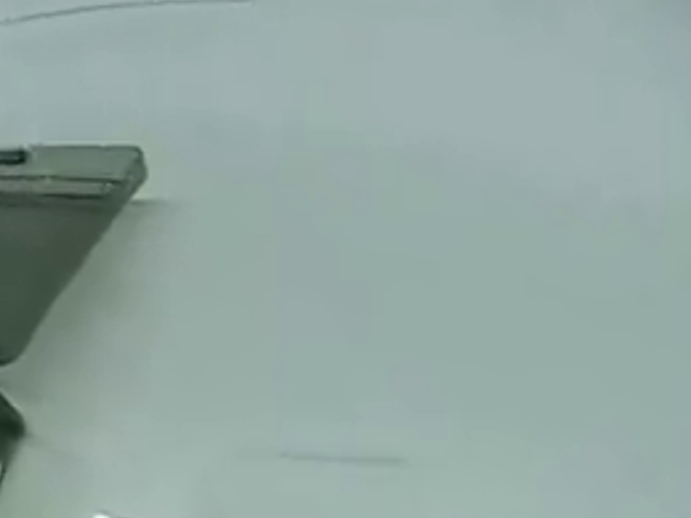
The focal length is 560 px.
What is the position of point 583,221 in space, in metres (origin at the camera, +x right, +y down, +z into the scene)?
(0.115, -0.024, 0.258)

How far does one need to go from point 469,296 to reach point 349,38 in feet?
0.777

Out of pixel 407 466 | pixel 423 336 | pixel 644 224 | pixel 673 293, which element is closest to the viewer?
pixel 407 466

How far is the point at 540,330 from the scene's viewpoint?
213mm

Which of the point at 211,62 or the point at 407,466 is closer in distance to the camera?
the point at 407,466

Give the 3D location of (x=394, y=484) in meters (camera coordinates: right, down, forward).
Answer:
(0.017, 0.071, 0.168)

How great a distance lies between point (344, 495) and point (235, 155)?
0.593 ft

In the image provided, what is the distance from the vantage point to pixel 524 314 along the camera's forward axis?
21.7 centimetres

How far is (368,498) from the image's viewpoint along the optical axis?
0.539 feet

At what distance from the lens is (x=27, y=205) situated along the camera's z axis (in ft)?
0.770

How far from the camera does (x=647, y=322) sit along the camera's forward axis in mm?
219

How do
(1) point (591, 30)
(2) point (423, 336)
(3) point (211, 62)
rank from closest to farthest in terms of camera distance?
1. (2) point (423, 336)
2. (3) point (211, 62)
3. (1) point (591, 30)

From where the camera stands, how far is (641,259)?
9.67 inches

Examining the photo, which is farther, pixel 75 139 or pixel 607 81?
pixel 607 81

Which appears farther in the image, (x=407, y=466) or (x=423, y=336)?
(x=423, y=336)

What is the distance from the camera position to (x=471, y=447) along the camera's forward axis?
0.584ft

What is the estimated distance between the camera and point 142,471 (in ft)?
0.548

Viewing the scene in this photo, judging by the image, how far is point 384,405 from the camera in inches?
7.37

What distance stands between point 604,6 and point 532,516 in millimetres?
540

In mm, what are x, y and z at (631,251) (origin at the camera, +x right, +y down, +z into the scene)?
(138, -12, 248)

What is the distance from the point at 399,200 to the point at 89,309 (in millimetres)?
144

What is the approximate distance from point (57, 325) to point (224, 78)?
197 millimetres

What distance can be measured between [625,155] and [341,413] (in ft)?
0.788
